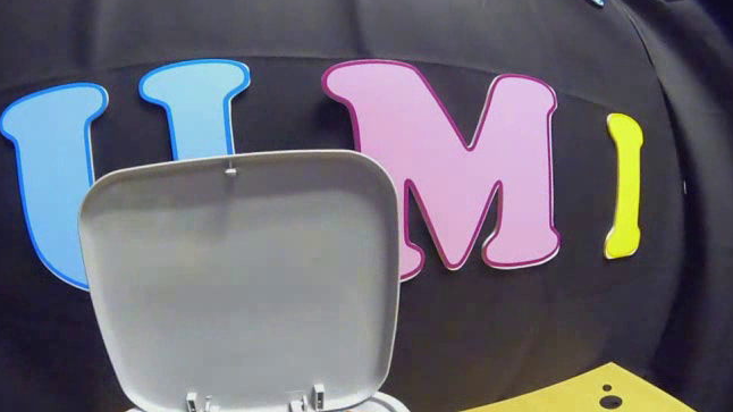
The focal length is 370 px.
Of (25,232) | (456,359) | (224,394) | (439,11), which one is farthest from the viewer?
(456,359)

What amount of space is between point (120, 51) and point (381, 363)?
46.7 cm

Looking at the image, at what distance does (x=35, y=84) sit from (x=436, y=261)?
23.28 inches

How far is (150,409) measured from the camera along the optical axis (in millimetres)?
182

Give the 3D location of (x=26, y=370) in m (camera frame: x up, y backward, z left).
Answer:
(-0.286, -0.317, 0.508)

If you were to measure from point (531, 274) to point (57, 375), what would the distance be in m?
0.762

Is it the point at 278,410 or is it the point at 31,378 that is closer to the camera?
the point at 278,410

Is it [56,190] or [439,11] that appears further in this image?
[439,11]

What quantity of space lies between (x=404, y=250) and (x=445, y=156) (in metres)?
0.147

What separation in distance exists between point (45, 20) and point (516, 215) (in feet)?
2.375

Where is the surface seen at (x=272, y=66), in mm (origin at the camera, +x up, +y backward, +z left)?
(193, -398, 99)

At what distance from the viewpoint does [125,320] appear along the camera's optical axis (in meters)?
0.176

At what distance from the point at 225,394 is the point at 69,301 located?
0.312m

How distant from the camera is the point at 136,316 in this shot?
0.587ft

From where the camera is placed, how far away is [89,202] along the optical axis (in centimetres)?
16.2

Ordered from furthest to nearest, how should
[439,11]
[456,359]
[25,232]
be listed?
[456,359]
[439,11]
[25,232]

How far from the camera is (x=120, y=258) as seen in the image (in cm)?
17.3

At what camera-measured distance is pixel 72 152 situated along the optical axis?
31.6cm

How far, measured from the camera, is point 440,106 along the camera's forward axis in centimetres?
45.8

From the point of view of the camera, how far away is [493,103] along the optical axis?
47.6cm

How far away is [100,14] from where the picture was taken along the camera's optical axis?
0.315 metres

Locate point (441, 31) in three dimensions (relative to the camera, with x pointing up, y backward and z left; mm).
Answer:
(278, -457, -127)

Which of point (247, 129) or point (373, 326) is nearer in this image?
point (373, 326)
